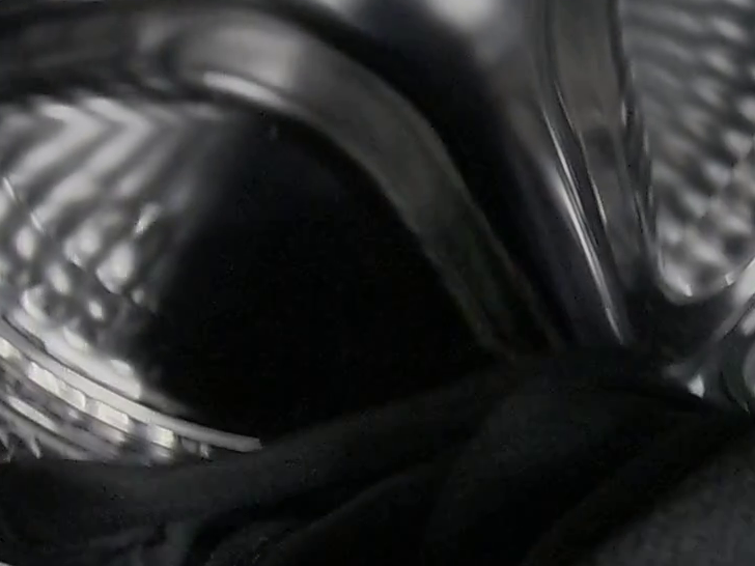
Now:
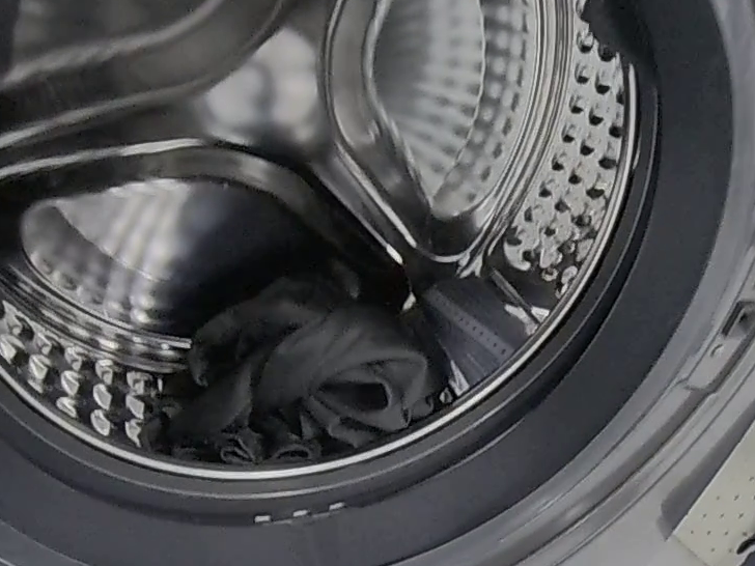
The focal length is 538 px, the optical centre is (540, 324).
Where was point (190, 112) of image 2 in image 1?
out of view
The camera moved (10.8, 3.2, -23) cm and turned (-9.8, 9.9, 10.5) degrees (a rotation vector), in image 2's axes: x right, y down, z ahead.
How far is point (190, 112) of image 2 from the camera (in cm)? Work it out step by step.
Match in image 1: out of view, so can't triangulate
Depth by eye ≈ 31.9 cm
